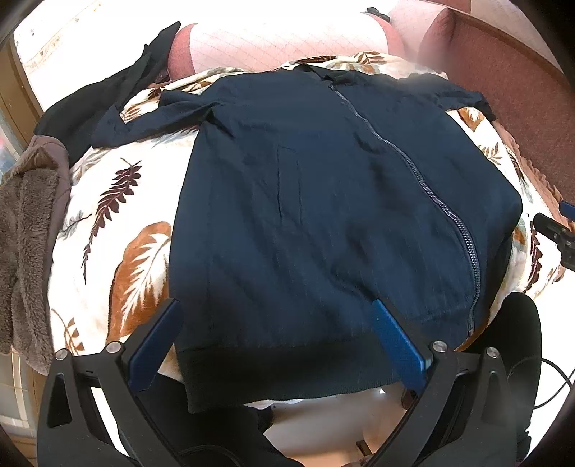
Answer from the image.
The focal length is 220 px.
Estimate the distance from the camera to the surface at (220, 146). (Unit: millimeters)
270 mm.
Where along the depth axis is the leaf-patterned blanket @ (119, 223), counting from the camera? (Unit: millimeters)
224 mm.
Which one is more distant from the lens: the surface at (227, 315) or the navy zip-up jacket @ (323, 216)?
The navy zip-up jacket @ (323, 216).
